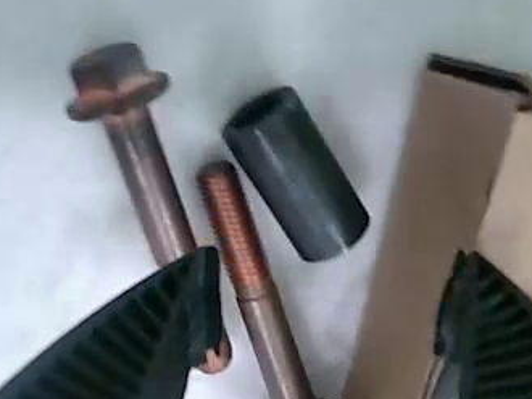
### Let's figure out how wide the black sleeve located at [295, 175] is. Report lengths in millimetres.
17 mm.

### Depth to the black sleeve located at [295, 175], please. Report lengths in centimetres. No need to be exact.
14 cm.

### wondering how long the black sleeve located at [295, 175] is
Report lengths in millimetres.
37 mm.

